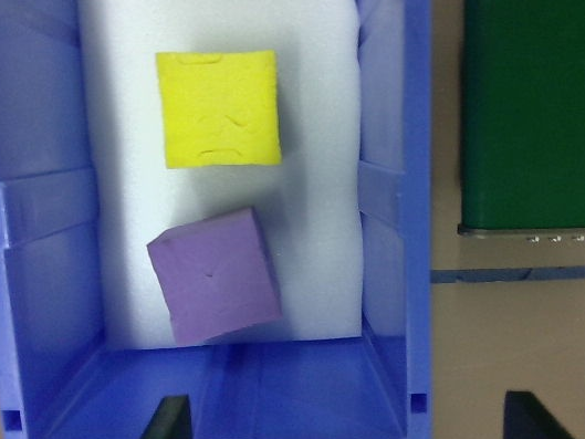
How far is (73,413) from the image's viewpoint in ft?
0.886

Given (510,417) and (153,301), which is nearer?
(510,417)

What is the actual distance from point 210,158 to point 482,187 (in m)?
0.155

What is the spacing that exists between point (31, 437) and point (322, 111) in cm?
23.3

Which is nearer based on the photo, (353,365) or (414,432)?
(414,432)

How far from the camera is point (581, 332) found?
37.8 centimetres

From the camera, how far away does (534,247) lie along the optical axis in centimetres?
36.8

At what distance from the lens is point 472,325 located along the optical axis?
1.233 ft

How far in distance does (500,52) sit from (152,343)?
0.276 meters

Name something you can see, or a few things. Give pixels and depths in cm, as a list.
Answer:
- yellow block (220, 107): 26.0 cm
- purple block (216, 275): 27.3 cm

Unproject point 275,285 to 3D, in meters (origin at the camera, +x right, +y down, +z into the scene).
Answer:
(-0.010, 0.039, 0.297)

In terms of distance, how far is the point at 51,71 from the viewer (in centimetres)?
27.6

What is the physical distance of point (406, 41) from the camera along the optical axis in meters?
0.217

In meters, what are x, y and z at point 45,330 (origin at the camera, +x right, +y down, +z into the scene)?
(-0.123, 0.055, 0.259)

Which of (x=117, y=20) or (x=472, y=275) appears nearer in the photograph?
(x=117, y=20)

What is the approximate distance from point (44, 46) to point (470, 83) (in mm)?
232

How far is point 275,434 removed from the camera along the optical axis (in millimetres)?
247

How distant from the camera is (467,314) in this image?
0.374 meters
